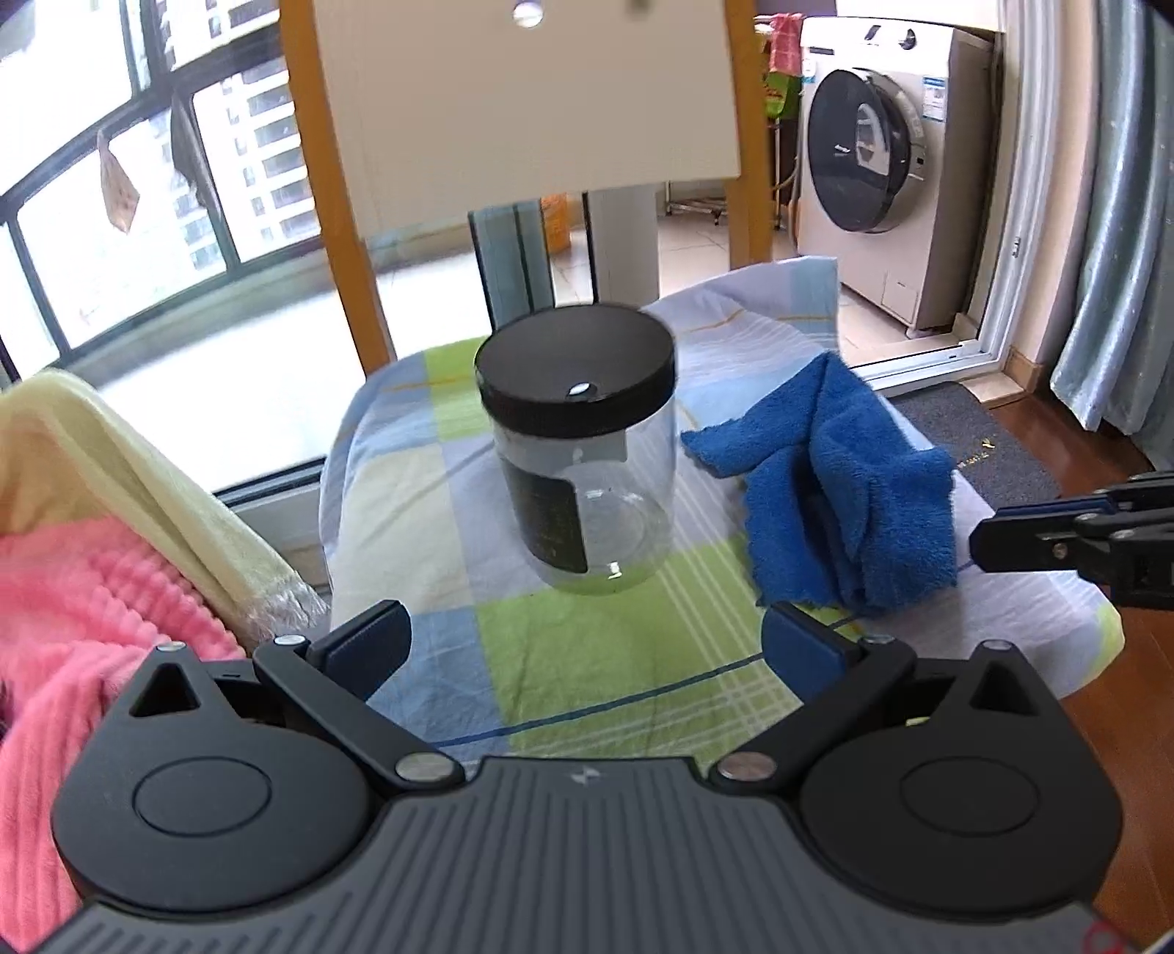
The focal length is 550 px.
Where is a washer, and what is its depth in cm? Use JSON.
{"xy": [899, 160], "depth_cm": 105.9}
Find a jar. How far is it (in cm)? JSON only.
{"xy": [577, 385], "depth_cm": 22.0}
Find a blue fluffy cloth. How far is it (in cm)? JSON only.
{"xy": [850, 521], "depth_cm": 24.8}
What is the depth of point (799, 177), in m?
1.597
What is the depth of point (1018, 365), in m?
1.107
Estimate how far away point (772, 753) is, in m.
0.063
